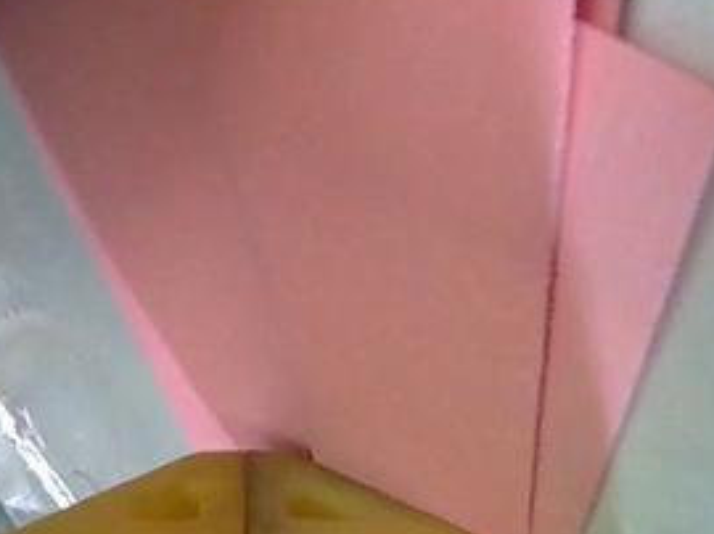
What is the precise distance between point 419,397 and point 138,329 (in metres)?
0.049

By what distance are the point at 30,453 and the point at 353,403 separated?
0.129 meters

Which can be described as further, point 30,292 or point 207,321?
point 30,292

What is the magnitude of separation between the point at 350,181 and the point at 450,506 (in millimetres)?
27

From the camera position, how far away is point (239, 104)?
0.247 feet

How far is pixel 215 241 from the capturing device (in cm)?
9.1

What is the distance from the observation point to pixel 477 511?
79 mm

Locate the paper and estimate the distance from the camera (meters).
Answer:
(397, 109), 0.061 meters

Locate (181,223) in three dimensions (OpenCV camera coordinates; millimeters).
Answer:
(-16, -4, 94)

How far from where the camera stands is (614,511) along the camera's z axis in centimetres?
6.6

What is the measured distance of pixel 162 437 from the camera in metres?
0.128

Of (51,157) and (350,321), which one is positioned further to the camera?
(51,157)

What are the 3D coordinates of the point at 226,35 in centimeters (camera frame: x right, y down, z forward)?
(-0.9, -1.6, 7.2)

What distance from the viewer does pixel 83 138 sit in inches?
4.09

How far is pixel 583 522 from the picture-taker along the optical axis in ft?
0.228

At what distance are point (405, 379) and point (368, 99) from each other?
2.3 cm

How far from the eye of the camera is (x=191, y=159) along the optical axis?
8.7 cm

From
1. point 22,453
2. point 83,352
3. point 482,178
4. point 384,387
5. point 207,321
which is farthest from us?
point 22,453
